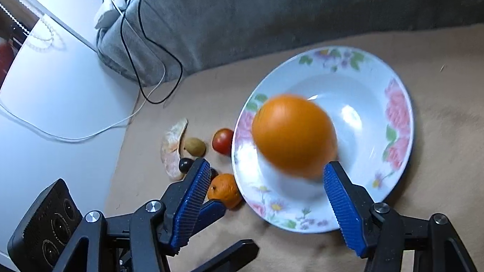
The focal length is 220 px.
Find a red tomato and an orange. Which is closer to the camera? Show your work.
Red tomato: at (222, 137), depth ~ 25.6 cm
Orange: at (293, 132), depth ~ 16.2 cm
Comparison: 16.2 < 25.6
Closer: orange
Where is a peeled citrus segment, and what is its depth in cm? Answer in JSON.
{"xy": [171, 140], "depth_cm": 32.7}
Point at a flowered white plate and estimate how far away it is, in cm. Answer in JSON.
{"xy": [359, 90], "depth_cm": 19.4}
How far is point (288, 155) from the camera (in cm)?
16.5
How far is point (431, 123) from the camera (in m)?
0.149
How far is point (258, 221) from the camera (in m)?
0.202
